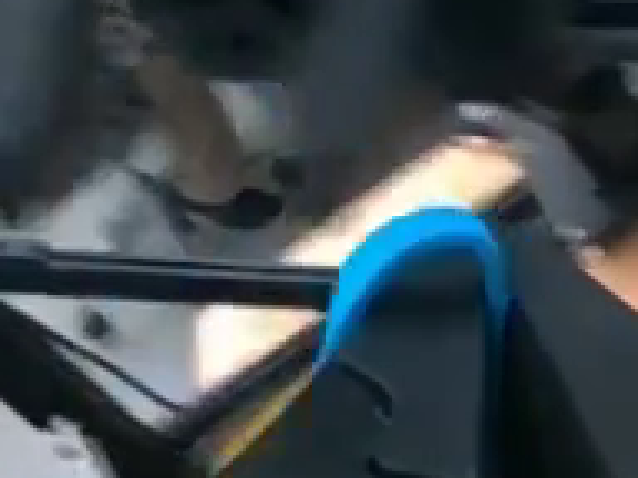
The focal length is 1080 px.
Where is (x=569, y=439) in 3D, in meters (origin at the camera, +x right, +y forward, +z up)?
(0.017, 0.074, -0.013)

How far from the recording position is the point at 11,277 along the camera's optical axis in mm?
618

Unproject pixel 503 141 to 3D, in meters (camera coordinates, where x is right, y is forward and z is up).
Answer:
(0.127, 0.735, 0.068)

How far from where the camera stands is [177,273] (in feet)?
2.058

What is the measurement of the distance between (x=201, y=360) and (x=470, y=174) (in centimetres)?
24.5

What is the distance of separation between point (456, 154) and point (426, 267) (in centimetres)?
72.2

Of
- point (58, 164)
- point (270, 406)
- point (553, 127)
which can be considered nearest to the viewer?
point (58, 164)

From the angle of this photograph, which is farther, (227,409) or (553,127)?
(227,409)

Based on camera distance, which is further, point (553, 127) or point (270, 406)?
point (270, 406)

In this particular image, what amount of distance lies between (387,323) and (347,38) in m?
0.049

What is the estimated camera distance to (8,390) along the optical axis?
2.141 feet

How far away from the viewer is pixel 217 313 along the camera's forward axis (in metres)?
0.864

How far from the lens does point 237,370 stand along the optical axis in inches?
29.86

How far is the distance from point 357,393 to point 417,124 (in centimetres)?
6.9

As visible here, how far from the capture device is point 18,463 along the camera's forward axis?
2.647m

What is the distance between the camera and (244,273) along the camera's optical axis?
25.04 inches

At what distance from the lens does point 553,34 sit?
0.574 feet
